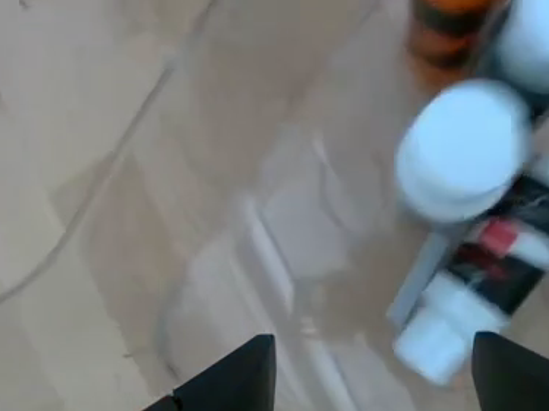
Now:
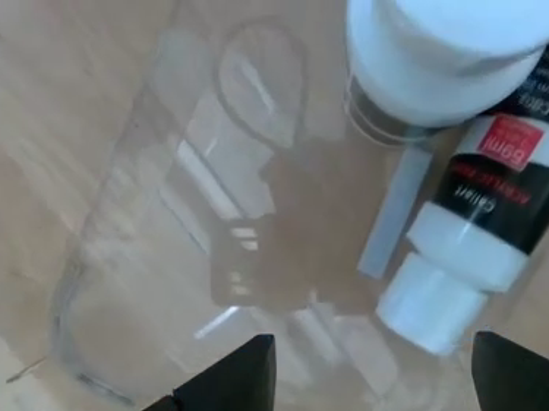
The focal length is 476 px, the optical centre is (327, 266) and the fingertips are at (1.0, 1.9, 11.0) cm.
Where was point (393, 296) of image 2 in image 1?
[407, 338]
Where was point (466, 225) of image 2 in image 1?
[465, 290]
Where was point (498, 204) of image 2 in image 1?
[487, 278]
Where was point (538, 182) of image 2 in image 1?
[516, 267]
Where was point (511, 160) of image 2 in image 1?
[496, 249]
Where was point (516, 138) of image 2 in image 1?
[500, 236]
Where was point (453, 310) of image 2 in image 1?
[451, 352]
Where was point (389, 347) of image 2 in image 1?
[404, 380]
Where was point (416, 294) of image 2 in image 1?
[425, 337]
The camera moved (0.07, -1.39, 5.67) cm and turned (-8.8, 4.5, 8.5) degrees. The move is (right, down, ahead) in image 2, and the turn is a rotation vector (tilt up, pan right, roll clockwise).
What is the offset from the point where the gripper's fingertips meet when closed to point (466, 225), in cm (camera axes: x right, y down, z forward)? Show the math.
Match in image 1: (465, 290)
Lens distortion: small
Corrected for the turn = (465, 290) rotated by (8.8, -4.5, -8.5) degrees = (423, 199)
Disparity in x = 423 - 466 = -43 px
Pixels from centre = 423 - 327 = 96 px
Depth = (focal length * move right - pixels from centre * move ahead) / disparity = (476 * 0.07 - 96 * 5.67) / (-43) = (33.32 - 544.32) / (-43) = -511 / (-43) = 11.9 cm
Right of the camera = (x - centre x) * depth / focal length = (466 - 327) * 11.9 / 476 = 3.5 cm
Down from the camera = (y - centre y) * depth / focal length = (225 - 266) * 11.9 / 476 = -1.0 cm
From the fingertips = (right, down, depth) - fingertips = (3.5, -1.0, 11.9) - (1.0, 1.9, 11.0) = (2.5, -2.9, 0.9) cm
If I closed now, would that point be between the fingertips? no
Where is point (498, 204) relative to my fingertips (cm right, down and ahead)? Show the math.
Match in image 1: (487, 278)
Lens distortion: small
Corrected for the turn = (487, 278) rotated by (8.8, -4.5, -8.5) degrees = (443, 184)
Disparity in x = 443 - 498 = -55 px
Pixels from centre = 443 - 327 = 116 px
Depth = (focal length * move right - pixels from centre * move ahead) / disparity = (476 * 0.07 - 116 * 5.67) / (-55) = (33.32 - 657.72) / (-55) = -624.4 / (-55) = 11.4 cm
Right of the camera = (x - centre x) * depth / focal length = (498 - 327) * 11.4 / 476 = 4.1 cm
Down from the camera = (y - centre y) * depth / focal length = (204 - 266) * 11.4 / 476 = -1.5 cm
From the fingertips = (right, down, depth) - fingertips = (4.1, -1.5, 11.4) - (1.0, 1.9, 11.0) = (3.1, -3.4, 0.4) cm
If I closed now, would that point be between the fingertips? no
